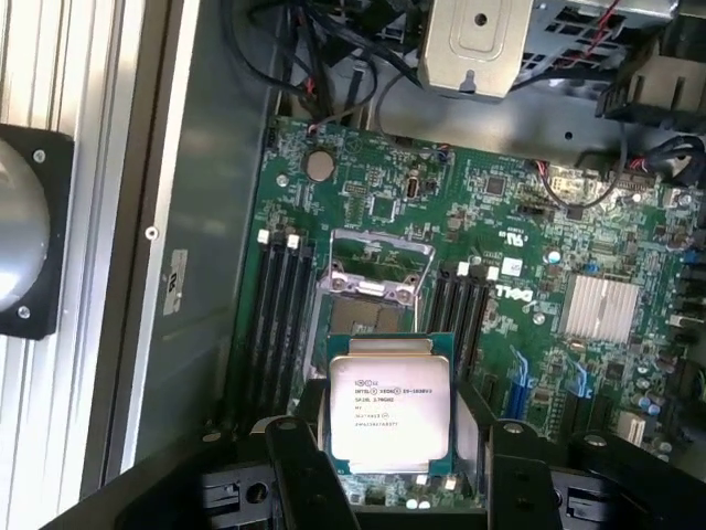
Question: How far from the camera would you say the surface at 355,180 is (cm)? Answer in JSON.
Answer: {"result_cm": 30.1}

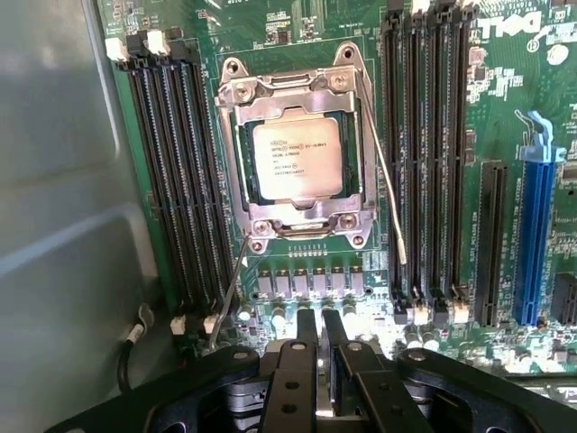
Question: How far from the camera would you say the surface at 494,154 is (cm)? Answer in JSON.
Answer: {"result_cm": 17.3}

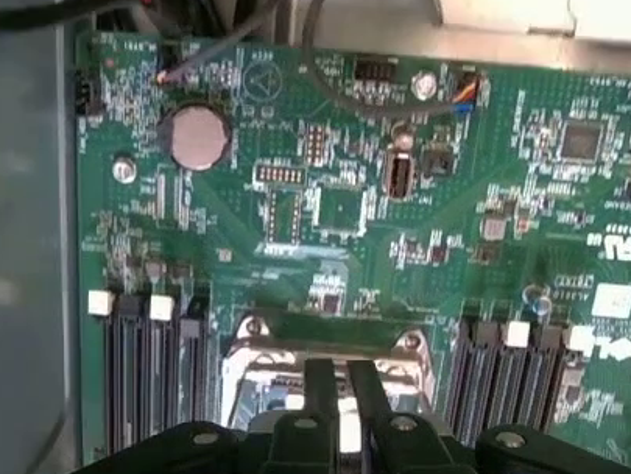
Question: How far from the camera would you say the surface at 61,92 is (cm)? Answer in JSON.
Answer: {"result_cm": 18.4}

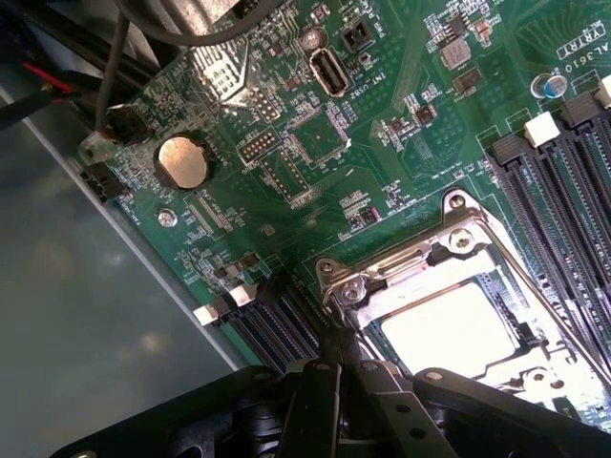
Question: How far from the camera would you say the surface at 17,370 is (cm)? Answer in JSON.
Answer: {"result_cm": 19.5}

